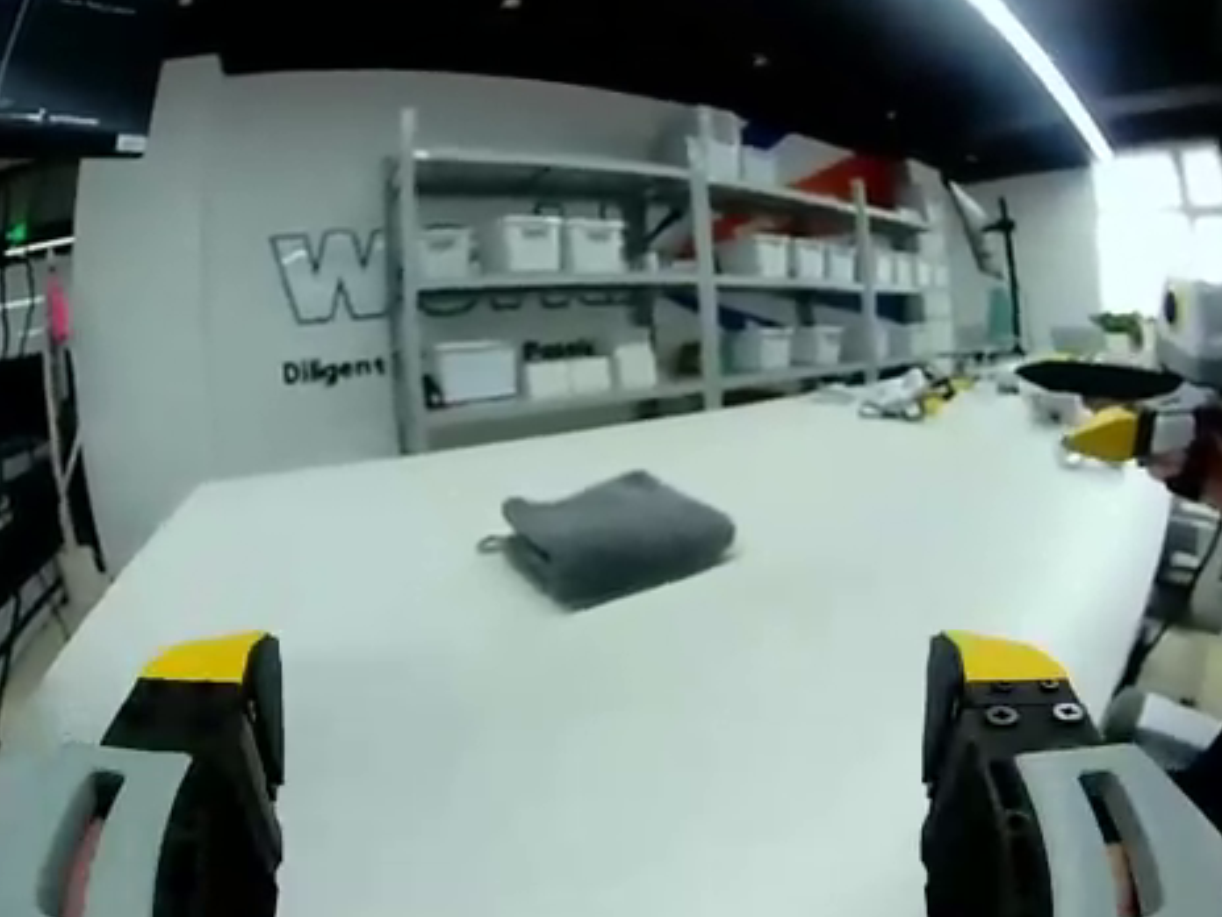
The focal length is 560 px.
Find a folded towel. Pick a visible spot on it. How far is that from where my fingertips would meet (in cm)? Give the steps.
Where the fingertips would meet: at (583, 611), depth ≈ 12.4 cm
Folded towel: at (607, 538), depth ≈ 46.7 cm
Forward = object depth - fingertip depth = 46.7 - 12.4 = 34.3 cm
Right of the fingertips ≈ 1.3 cm
Down from the fingertips ≈ 7.1 cm
Distance = √(forward² + right² + down²) = √(34.3² + 1.3² + 7.1²) = 35.1 cm
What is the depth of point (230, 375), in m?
2.258
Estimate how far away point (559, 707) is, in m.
0.308
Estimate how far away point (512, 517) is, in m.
0.530
